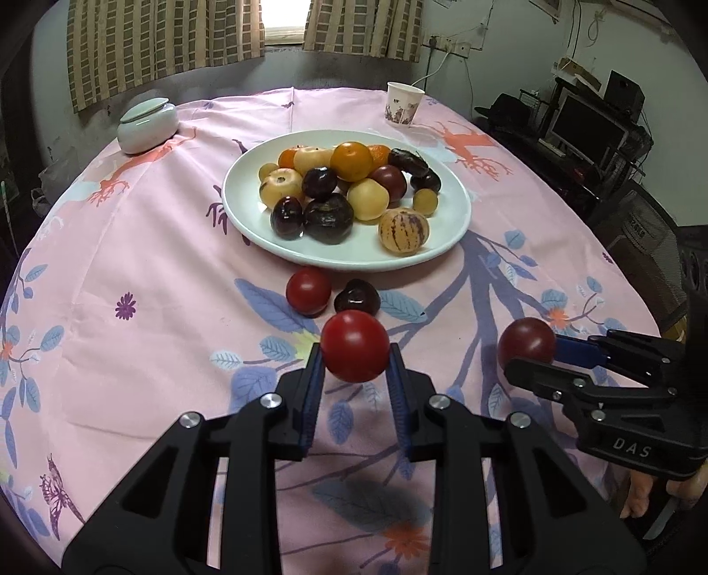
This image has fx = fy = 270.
Q: To grasp the shiny red tomato located at (355, 344), what opening width is needed? Roughly is fine.
A: The shiny red tomato located at (355, 344): about 0.03 m.
Q: Which is farther out, the paper cup located at (404, 98) or the shiny red tomato located at (355, 344)?
A: The paper cup is the more distant one.
Q: From the camera, how far is the white oval plate located at (362, 252)? Roughly is fine.
A: It's about 0.23 m away.
